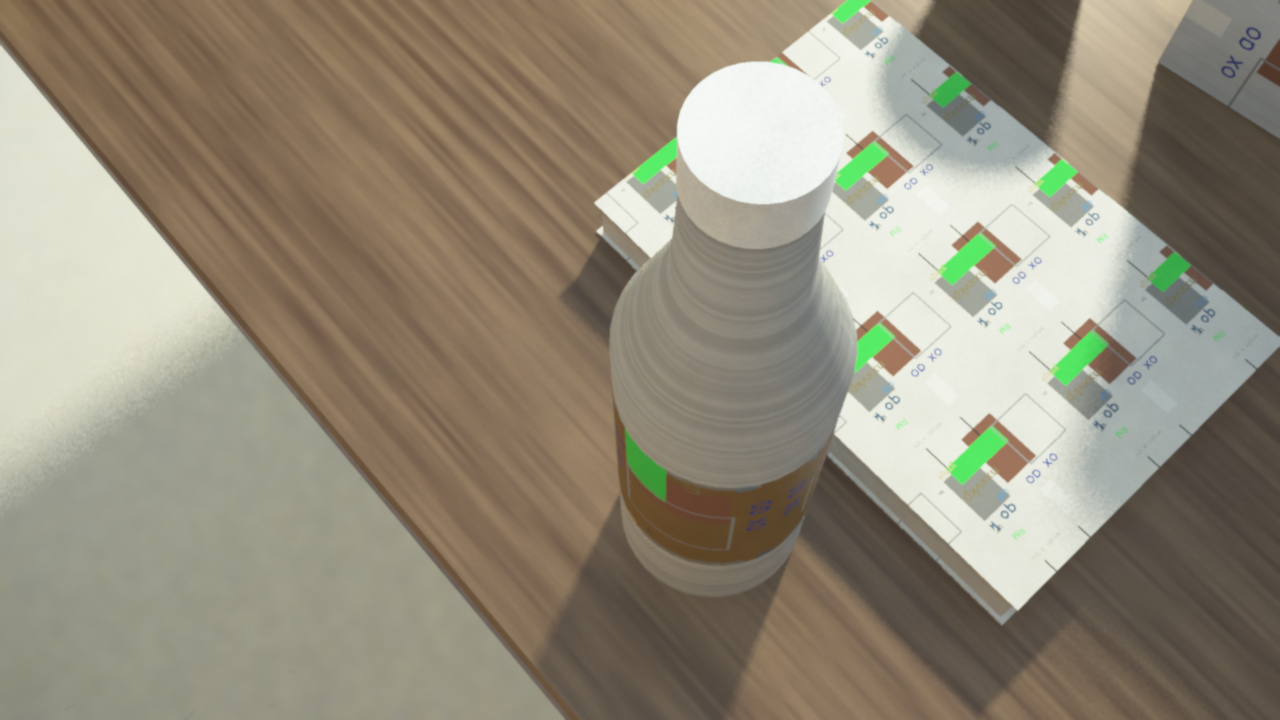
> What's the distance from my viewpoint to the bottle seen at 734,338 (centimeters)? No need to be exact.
29
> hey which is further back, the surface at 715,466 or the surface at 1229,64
surface at 1229,64
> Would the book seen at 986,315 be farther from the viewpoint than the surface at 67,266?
No.
